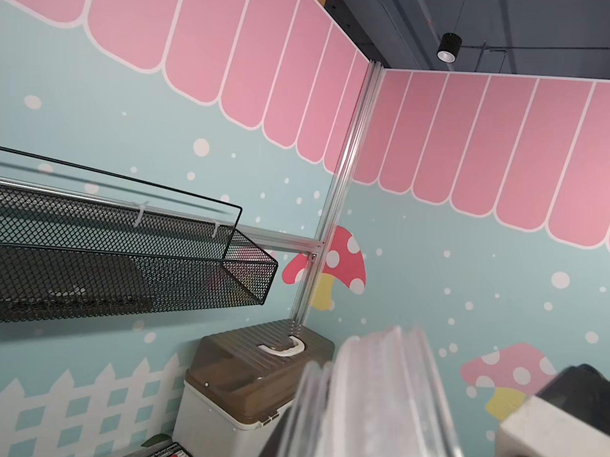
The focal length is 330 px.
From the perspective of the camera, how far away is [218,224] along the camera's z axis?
66.9 cm

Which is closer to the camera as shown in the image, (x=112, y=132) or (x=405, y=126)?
(x=112, y=132)

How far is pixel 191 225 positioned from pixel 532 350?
698mm

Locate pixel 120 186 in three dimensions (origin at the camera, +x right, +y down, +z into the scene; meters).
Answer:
(-0.286, -0.061, 0.577)

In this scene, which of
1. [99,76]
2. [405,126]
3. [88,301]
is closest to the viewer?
[88,301]

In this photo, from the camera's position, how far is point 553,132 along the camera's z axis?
619mm

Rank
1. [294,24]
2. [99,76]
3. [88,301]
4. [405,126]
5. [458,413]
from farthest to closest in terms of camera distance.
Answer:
1. [405,126]
2. [294,24]
3. [458,413]
4. [99,76]
5. [88,301]

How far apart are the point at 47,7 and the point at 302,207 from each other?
0.558 m

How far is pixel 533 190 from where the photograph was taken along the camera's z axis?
629 millimetres

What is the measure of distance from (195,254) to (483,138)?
2.177 feet

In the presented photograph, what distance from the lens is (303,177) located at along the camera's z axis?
0.863 metres

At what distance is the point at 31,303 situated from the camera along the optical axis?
380mm

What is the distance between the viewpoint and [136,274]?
17.98 inches

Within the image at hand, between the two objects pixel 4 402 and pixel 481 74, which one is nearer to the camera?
pixel 4 402

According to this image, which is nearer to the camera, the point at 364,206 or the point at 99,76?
the point at 99,76

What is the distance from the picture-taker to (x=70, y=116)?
1.692ft

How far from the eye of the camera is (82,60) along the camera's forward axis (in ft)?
1.672

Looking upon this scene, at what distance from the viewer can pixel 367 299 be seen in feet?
2.774

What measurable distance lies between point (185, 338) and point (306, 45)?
65.8cm

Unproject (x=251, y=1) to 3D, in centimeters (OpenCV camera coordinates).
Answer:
(-9.3, -39.8, 65.2)

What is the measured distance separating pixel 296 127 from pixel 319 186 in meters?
0.175

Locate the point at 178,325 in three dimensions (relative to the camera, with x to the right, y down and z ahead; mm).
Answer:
(-253, 189, 716)

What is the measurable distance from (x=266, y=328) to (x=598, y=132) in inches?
32.47
